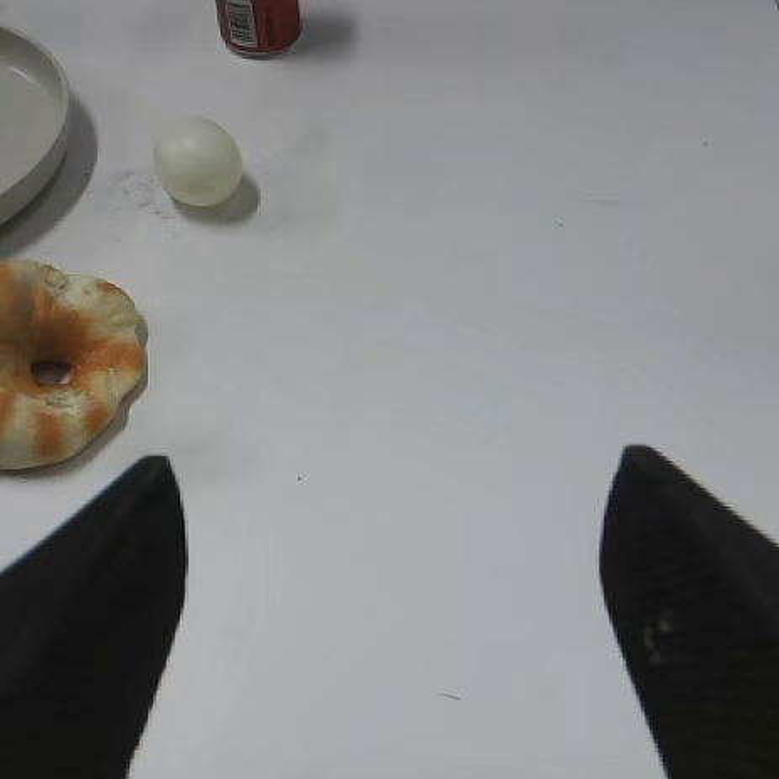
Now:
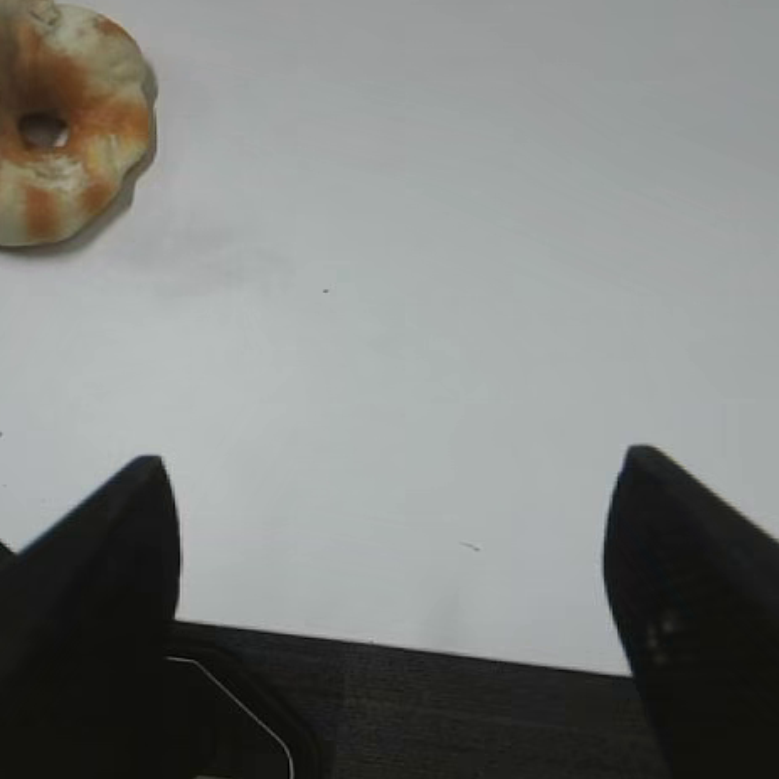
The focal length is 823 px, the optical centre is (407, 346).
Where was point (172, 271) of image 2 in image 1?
hidden
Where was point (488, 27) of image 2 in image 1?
[416, 263]
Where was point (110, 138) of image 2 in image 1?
[108, 372]
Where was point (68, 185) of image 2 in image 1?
[73, 410]
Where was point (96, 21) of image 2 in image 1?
[98, 283]
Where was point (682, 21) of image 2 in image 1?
[569, 244]
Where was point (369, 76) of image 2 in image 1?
[323, 306]
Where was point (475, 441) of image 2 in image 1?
[443, 595]
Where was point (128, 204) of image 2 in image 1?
[123, 425]
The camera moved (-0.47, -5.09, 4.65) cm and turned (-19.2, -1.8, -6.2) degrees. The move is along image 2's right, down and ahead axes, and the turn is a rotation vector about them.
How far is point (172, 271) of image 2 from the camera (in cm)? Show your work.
Same point in image 1: hidden, so can't triangulate
Depth by eye ≈ 33.5 cm
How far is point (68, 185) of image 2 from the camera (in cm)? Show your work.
Same point in image 1: (73, 410)
Lens distortion: small
Corrected for the turn = (73, 410) rotated by (19.2, 1.8, 6.2) degrees = (101, 94)
Shift in y = 94 − 185 = -91 px
Pixels from centre = 94 − 346 = -252 px
Depth = (focal length × move down − pixels from centre × move ahead) / shift = (823 × (-5.09) − (-252) × 4.65) / (-91) = (-4189.07 − (-1171.8)) / (-91) = -3017.27 / (-91) = 33.2 cm
